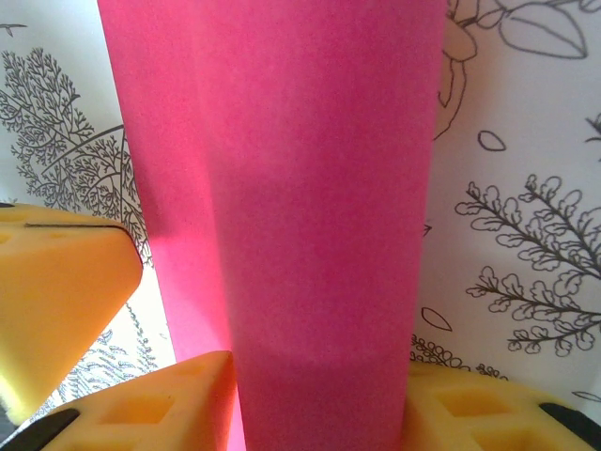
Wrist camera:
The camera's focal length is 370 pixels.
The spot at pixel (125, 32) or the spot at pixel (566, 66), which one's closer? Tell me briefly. The spot at pixel (566, 66) is nearer the lens.
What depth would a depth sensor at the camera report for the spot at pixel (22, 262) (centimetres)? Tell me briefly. Estimated at 6.8 cm.
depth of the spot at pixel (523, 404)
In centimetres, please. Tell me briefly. Somewhere near 6.2 cm.
